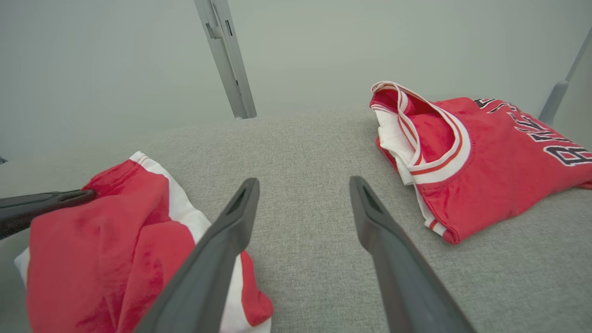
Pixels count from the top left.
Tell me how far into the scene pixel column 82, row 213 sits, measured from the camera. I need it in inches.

The estimated depth of pixel column 82, row 213 from the camera is 6.4 inches.

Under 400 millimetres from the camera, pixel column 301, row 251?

Yes

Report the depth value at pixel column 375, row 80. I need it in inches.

From where the picture was taken, pixel column 375, row 80 is about 25.1 inches away.

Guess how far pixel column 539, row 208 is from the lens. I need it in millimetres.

The depth of pixel column 539, row 208 is 184 millimetres.

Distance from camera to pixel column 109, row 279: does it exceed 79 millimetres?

Yes

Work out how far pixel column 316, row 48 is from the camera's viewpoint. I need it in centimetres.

The z-distance from the camera to pixel column 316, row 48 is 59.2 centimetres.

